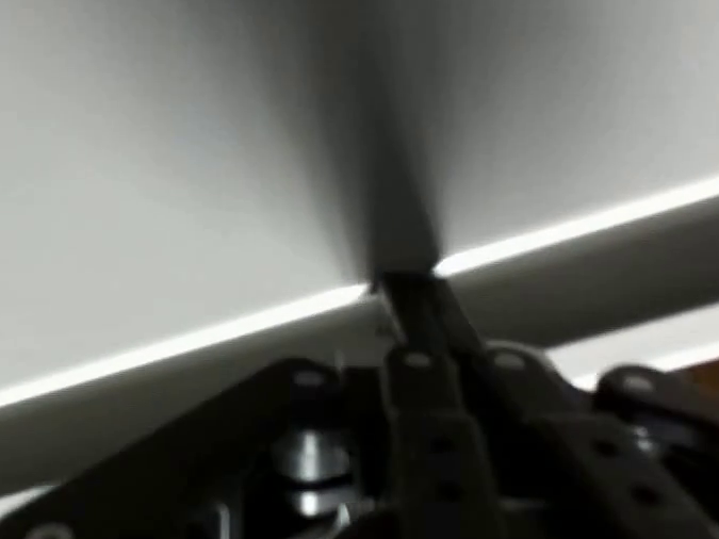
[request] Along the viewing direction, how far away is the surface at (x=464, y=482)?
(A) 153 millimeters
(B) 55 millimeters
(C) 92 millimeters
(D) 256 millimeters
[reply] C
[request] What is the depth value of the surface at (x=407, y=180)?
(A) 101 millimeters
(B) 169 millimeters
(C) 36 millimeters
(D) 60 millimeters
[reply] B
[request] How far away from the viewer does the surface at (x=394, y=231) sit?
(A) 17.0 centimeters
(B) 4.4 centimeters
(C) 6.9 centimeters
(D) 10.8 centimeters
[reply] A
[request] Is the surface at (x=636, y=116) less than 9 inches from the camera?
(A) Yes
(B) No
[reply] A
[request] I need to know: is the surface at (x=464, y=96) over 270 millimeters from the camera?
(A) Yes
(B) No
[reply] B
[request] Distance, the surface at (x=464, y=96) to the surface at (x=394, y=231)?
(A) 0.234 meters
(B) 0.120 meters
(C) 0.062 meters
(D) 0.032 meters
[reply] D
